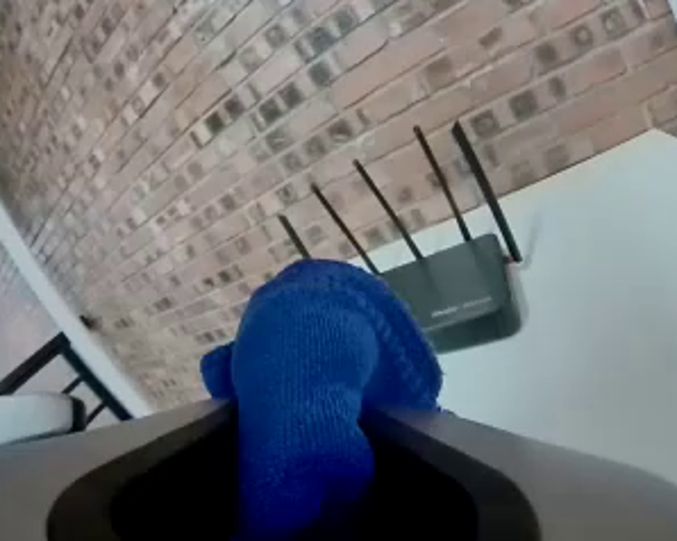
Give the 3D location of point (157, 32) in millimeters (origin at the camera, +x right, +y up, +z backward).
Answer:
(-447, 591, -662)

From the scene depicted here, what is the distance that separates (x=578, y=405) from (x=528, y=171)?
1.647 ft

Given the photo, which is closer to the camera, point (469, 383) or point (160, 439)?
point (160, 439)

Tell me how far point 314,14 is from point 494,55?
0.358 meters

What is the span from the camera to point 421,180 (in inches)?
27.55

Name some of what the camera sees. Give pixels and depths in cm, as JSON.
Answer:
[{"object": "bunched blue cloth", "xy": [316, 364], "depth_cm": 9.8}]

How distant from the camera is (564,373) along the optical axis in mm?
301

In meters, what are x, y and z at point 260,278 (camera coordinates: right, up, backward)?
(-0.227, -0.026, -0.981)

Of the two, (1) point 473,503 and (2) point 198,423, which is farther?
(2) point 198,423

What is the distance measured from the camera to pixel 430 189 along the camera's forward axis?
0.704 meters

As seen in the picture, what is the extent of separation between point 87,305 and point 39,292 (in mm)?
272

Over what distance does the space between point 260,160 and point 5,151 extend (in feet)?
4.626

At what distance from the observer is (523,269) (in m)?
0.461

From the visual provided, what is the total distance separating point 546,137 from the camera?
581 mm

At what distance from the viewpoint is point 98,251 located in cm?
119.8

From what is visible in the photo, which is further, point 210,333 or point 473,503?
point 210,333

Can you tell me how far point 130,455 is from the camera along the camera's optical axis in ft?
0.210

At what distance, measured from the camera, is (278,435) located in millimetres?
90
